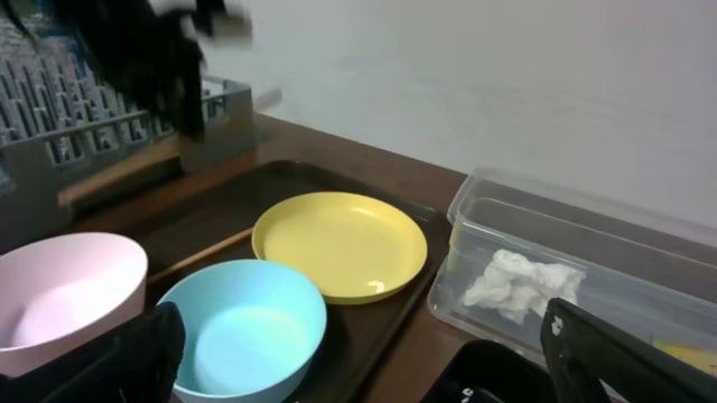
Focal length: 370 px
Input: How far do I need to slide sideways to line up with the small bowl located at [73, 275]? (in millimeters) Answer in JSON. Count right as positive.
Output: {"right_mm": -249}
Input: What is the lateral distance, with direction, from the gripper tips to the dark brown tray located at [222, 211]? (in millimeters) Answer in JSON. Count right as positive.
Output: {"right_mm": -164}
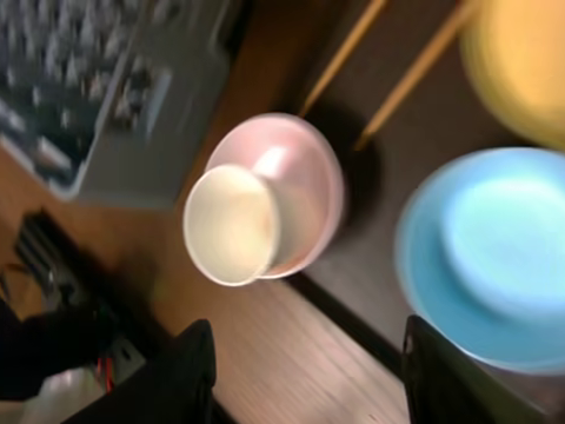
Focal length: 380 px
Input: How far do I need to slide sideways to line up with the blue bowl located at [533, 252]? (in millimeters) Answer in JSON. Use signs: + is right.
Output: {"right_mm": 144}
